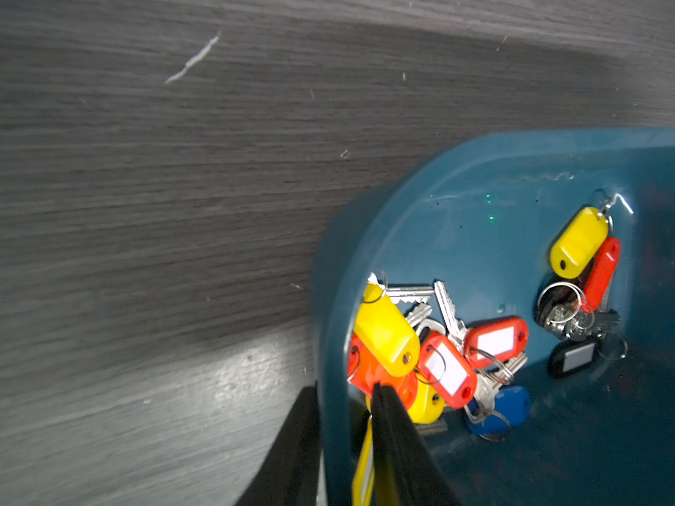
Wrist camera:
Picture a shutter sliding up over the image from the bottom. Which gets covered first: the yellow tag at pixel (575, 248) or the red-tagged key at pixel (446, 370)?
The red-tagged key
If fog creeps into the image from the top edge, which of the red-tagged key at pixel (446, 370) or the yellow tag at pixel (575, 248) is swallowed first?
The yellow tag
